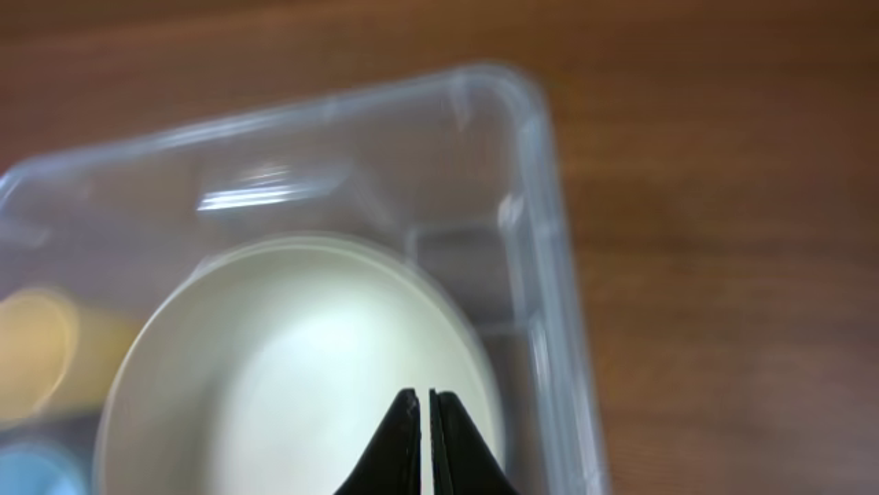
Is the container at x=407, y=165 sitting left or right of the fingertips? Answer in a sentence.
To grasp the container at x=407, y=165, the jaws have to slide left.
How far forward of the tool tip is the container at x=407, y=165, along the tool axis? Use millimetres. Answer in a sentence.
Measured along the approach axis, the fingertips are short of the container at x=407, y=165 by 253 millimetres.
